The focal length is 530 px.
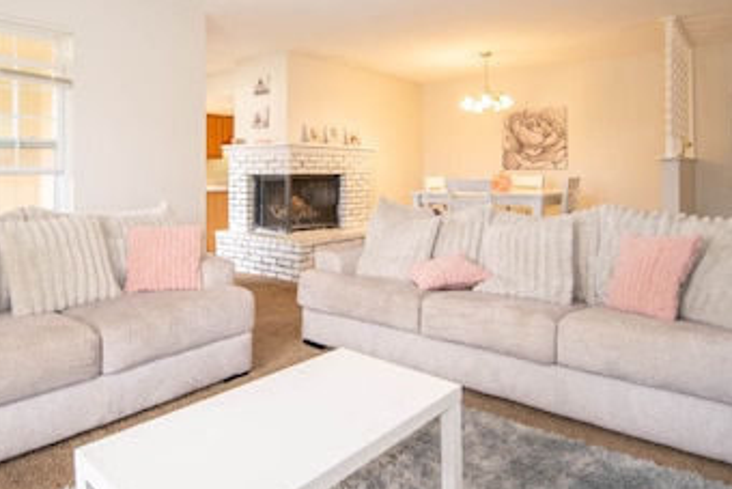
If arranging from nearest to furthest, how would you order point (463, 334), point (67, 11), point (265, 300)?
1. point (463, 334)
2. point (67, 11)
3. point (265, 300)

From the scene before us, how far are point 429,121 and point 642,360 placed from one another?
6.09 m

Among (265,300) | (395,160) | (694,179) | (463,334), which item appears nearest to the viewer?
(463,334)

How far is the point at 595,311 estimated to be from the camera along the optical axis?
2555 millimetres

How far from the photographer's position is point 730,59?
6.00m

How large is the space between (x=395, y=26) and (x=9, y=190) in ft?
11.7

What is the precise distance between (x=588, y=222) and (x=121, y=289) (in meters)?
2.47

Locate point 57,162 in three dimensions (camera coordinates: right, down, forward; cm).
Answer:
(-214, -57, 338)

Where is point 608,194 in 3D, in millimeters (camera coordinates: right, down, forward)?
(2852, -676, 6884)

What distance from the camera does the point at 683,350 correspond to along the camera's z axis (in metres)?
2.23

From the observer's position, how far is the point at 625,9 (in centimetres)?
460

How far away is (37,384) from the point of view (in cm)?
197

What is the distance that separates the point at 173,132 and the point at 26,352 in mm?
2457

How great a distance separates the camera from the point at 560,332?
97.2 inches

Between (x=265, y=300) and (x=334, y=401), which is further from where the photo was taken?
(x=265, y=300)

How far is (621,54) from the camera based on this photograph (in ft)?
21.2

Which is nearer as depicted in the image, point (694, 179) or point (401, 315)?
point (401, 315)

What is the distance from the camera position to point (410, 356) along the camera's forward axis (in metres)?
2.94

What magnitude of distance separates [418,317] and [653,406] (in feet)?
3.33

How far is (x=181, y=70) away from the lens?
4.01 meters

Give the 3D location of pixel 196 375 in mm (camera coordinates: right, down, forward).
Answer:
(-836, 615, 2609)

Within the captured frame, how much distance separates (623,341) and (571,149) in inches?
202

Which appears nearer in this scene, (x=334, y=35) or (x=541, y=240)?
(x=541, y=240)
